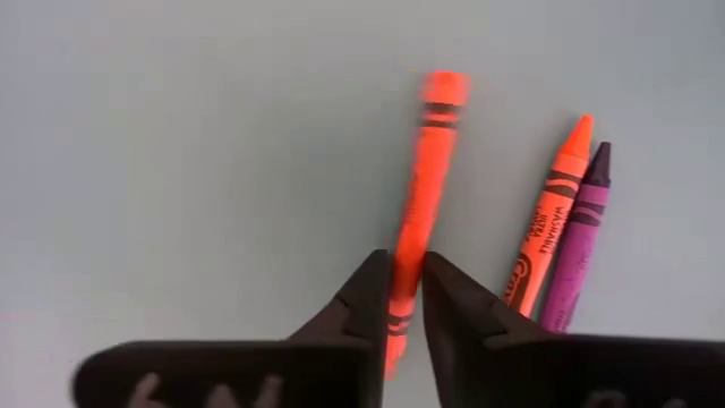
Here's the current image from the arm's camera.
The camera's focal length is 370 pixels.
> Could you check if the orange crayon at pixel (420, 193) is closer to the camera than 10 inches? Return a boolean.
true
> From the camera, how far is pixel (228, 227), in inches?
4.2
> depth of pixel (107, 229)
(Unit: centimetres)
10.4
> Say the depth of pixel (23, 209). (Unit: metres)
0.102
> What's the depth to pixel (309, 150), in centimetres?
10.3
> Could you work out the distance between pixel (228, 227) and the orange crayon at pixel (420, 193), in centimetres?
5.6
